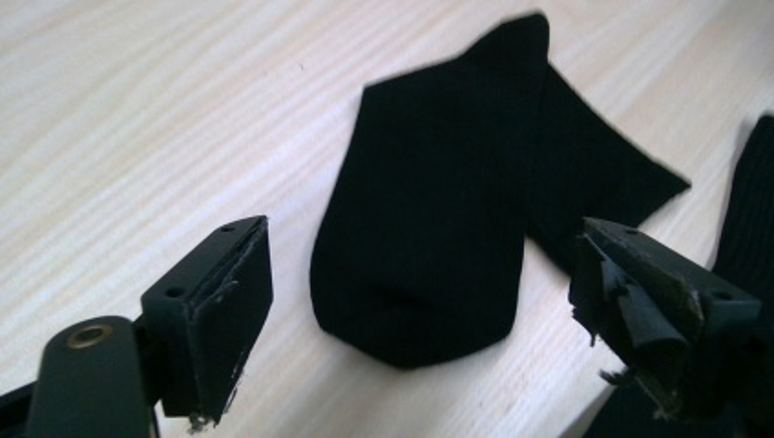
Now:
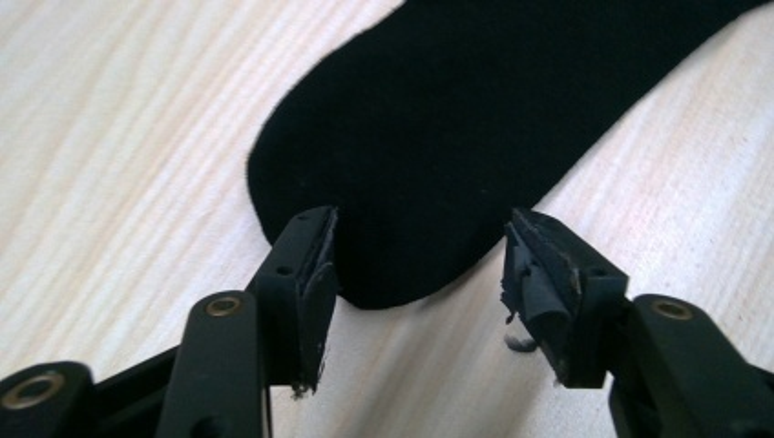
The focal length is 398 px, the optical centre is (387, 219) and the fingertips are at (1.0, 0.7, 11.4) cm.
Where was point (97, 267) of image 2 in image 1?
[42, 239]
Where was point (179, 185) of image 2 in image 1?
[132, 191]
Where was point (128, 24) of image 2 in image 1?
[132, 57]
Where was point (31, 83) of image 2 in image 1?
[36, 80]
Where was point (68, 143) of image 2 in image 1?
[50, 135]
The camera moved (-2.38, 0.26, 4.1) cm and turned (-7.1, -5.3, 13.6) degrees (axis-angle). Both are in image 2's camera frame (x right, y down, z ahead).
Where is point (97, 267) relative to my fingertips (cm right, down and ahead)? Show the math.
Same point in image 1: (42, 239)
Lens distortion: small
Corrected for the turn = (42, 239) rotated by (7.1, 5.3, -13.6) degrees = (112, 261)
Parallax in x = 112 - 97 = 15 px
Pixels from centre = 112 - 387 = -275 px
Depth = (focal length * move right - pixels from centre * move ahead) / parallax = (398 * (-2.38) - (-275) * 4.1) / 15 = (-947.24 - (-1127.5)) / 15 = 180.26 / 15 = 12.0 cm
Right of the camera = (x - centre x) * depth / focal length = (97 - 387) * 12.0 / 398 = -8.7 cm
Down from the camera = (y - centre y) * depth / focal length = (267 - 219) * 12.0 / 398 = 1.4 cm
Offset = (right, down, depth) - fingertips = (-8.7, 1.4, 12.0) - (1.0, 0.7, 11.4) = (-9.7, 0.7, 0.6) cm
Between the fingers? no
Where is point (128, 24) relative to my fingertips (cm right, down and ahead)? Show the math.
Same point in image 1: (132, 57)
Lens distortion: small
Corrected for the turn = (132, 57) rotated by (7.1, 5.3, -13.6) degrees = (135, 70)
Parallax in y = 70 - 24 = 46 px
Pixels from centre = 70 - 219 = -149 px
Depth = (focal length * move down - pixels from centre * move ahead) / parallax = (398 * 0.26 - (-149) * 4.1) / 46 = (103.48 - (-610.9)) / 46 = 714.38 / 46 = 15.5 cm
Right of the camera ~ -10.2 cm
Down from the camera ~ -7.7 cm
Offset = (right, down, depth) - fingertips = (-10.2, -7.7, 15.5) - (1.0, 0.7, 11.4) = (-11.2, -8.4, 4.1) cm
Between the fingers? no
